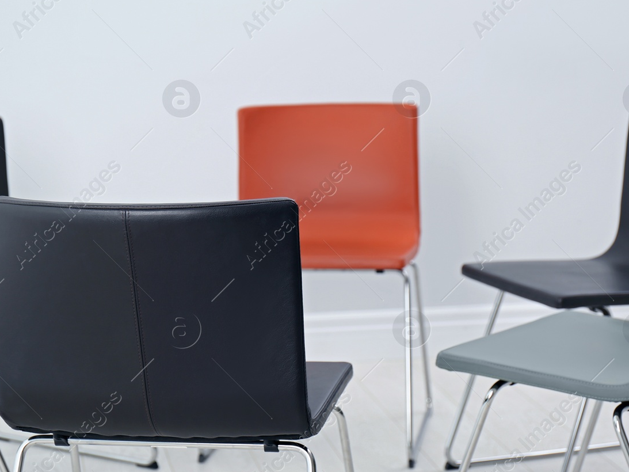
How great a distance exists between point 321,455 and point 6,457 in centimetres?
85

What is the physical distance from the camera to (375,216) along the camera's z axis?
2641 mm

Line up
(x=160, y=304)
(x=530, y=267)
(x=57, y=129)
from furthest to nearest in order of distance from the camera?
(x=57, y=129) > (x=530, y=267) > (x=160, y=304)

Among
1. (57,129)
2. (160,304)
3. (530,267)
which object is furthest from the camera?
(57,129)

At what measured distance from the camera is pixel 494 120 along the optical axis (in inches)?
117

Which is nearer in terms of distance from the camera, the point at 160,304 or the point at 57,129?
the point at 160,304

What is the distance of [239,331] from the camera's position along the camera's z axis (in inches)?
45.7

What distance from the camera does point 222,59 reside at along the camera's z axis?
2.79 metres

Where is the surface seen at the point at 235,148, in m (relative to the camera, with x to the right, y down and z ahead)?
(-0.27, -0.30, 2.85)

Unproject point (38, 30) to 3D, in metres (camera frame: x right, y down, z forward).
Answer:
(-0.90, -0.67, 2.66)

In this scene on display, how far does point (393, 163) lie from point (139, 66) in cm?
91

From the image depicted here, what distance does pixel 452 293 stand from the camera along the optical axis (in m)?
3.09

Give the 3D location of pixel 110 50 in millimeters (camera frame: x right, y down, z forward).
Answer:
(-676, -614, 2715)

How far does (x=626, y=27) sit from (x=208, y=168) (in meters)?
1.59

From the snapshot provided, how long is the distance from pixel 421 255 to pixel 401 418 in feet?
2.38

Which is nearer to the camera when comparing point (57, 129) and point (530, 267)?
point (530, 267)

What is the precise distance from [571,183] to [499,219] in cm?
30

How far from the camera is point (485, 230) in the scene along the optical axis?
304 cm

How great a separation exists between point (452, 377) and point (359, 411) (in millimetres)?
449

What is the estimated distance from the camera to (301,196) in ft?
8.72

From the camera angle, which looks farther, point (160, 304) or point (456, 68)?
point (456, 68)

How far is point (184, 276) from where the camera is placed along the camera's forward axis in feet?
3.69

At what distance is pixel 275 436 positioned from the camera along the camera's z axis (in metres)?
1.26
